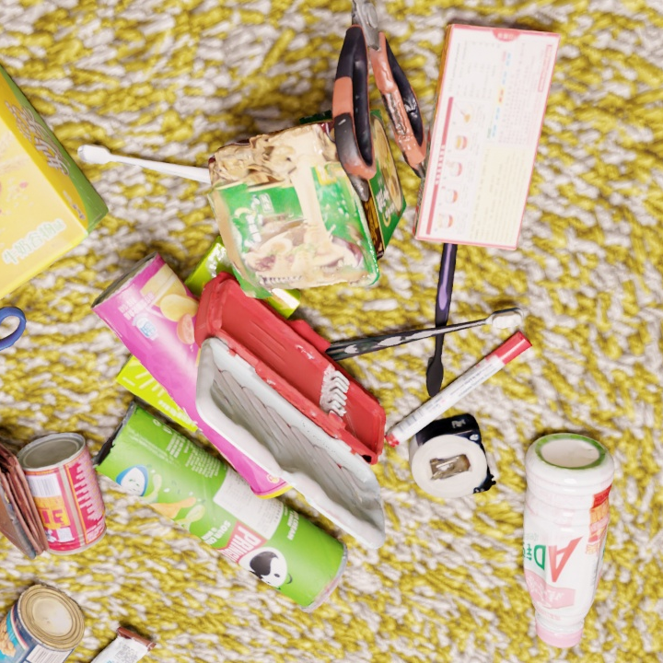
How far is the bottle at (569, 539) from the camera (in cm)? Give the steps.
Edge pixels: (570, 432), (565, 647)
True span across the line of sight ~ 18.5 cm
Span in pixels = sqrt((570 - 565)**2 + (647 - 432)**2) = 215 px
Focal length ~ 840 px
Depth = focal length * true span / span in pixels = 840 * 18.5 / 215 = 72.3 cm
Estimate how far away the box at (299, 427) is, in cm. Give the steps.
Edge pixels: (218, 276), (379, 545)
True span across the line of sight ~ 23.8 cm
Span in pixels = sqrt((379 - 218)**2 + (545 - 276)**2) = 313 px
Depth = focal length * true span / span in pixels = 840 * 23.8 / 313 = 63.9 cm
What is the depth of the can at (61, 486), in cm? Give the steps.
Edge pixels: (47, 434), (85, 549)
True span across the line of sight ~ 11.0 cm
Span in pixels = sqrt((85 - 47)**2 + (549 - 434)**2) = 121 px
Depth = focal length * true span / span in pixels = 840 * 11.0 / 121 = 76.4 cm
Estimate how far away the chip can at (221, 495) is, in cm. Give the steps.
Edge pixels: (112, 435), (336, 587)
True span across the line of sight ~ 24.1 cm
Span in pixels = sqrt((336 - 112)**2 + (587 - 435)**2) = 271 px
Depth = focal length * true span / span in pixels = 840 * 24.1 / 271 = 74.7 cm
